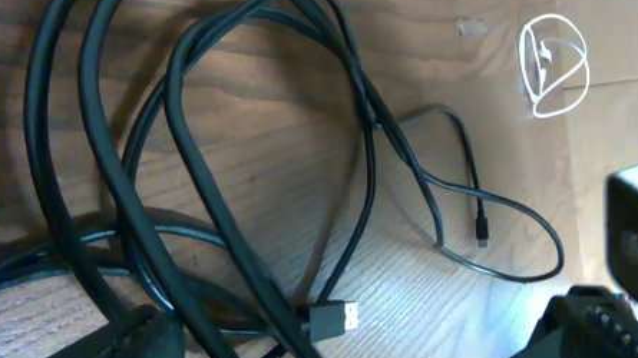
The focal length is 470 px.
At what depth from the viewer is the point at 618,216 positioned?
124 millimetres

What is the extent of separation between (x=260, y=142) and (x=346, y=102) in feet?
0.219

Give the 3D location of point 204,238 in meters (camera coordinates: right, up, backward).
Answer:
(-0.039, -0.020, -0.166)

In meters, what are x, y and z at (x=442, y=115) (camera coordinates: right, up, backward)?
(0.093, 0.048, -0.343)

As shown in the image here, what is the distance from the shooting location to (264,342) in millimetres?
187

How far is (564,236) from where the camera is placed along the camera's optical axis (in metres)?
0.732

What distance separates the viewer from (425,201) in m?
0.311

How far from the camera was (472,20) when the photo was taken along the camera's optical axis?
1.344 ft

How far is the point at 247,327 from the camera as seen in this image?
18.0 centimetres

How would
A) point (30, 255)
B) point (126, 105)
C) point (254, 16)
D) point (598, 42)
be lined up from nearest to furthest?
point (30, 255), point (126, 105), point (254, 16), point (598, 42)

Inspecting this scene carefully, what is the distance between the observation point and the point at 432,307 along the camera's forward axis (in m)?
0.313

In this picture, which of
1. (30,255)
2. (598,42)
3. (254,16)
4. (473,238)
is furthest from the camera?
(598,42)

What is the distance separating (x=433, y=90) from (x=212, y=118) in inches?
8.08

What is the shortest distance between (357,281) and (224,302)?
87mm

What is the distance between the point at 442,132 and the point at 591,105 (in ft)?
2.009

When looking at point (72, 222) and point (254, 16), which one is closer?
point (72, 222)

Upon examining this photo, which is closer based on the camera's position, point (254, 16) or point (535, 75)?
point (254, 16)

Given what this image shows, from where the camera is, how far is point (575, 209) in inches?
32.92

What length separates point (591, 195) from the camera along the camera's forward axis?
2.697ft

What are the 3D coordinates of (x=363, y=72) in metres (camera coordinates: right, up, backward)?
(0.024, 0.057, -0.248)

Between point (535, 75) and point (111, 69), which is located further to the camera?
point (535, 75)

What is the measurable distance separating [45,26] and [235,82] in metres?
0.067

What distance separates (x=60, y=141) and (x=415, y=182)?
0.215 metres
